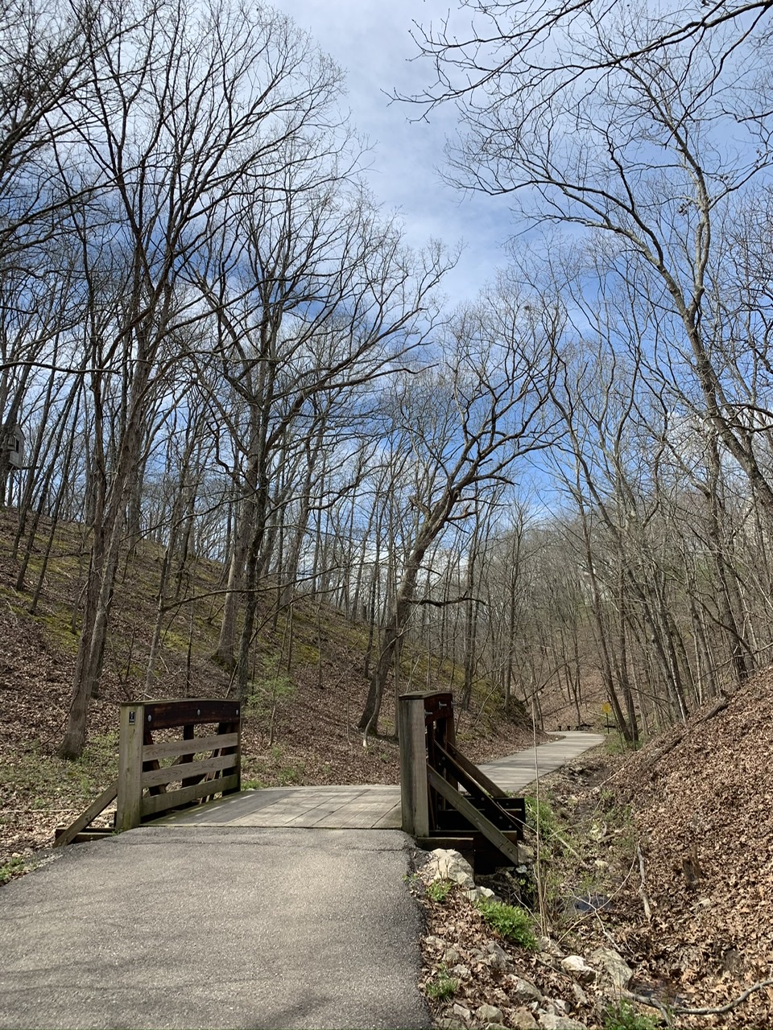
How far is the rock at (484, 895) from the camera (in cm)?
462.3
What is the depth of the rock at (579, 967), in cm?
423.0
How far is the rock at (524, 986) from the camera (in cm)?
336.9
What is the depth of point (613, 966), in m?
4.641
